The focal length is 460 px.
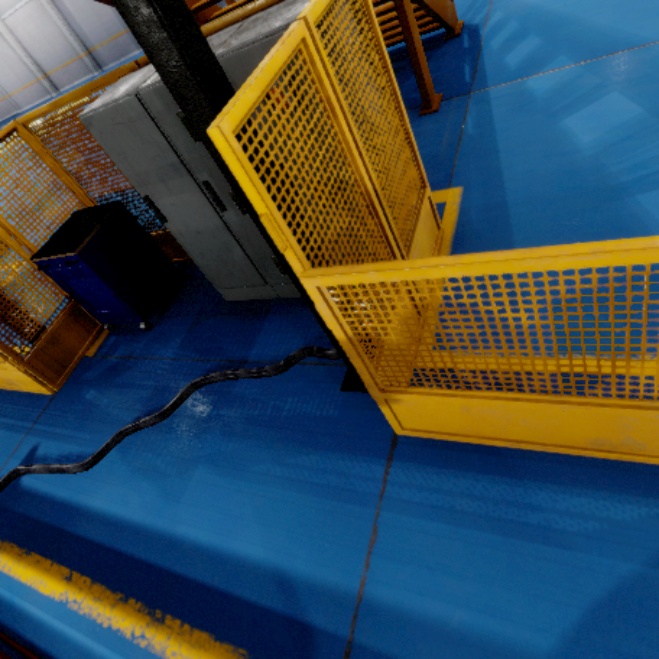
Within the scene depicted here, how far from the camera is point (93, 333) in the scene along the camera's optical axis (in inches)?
215

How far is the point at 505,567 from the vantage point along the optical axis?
2.46 m

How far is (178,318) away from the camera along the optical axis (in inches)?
198

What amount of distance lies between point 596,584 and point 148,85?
3791 mm

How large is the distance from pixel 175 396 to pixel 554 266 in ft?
11.1

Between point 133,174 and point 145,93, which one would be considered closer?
point 145,93

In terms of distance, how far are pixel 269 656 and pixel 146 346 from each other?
129 inches

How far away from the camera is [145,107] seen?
3.11m

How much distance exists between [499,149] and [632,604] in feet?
12.8

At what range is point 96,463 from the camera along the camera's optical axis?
406 cm

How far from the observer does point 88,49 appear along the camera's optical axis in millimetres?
21730

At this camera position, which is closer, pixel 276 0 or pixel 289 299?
pixel 276 0

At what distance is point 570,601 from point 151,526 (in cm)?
268

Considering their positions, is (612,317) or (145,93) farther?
(145,93)

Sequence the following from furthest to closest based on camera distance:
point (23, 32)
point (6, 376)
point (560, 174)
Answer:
1. point (23, 32)
2. point (6, 376)
3. point (560, 174)

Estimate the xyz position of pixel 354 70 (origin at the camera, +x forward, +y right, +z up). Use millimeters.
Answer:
(2700, 146, 1570)

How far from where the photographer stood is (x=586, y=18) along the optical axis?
563 centimetres

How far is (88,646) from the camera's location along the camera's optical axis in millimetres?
3044

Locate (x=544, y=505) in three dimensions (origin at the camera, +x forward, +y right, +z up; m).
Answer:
(2.57, 1.11, -0.90)

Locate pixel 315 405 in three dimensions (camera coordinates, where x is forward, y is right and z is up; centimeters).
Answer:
(355, -12, -56)

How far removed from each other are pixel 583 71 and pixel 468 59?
1.76 meters

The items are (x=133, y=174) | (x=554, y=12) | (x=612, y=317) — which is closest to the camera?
(x=612, y=317)

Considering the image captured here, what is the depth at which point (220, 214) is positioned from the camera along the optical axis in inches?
150
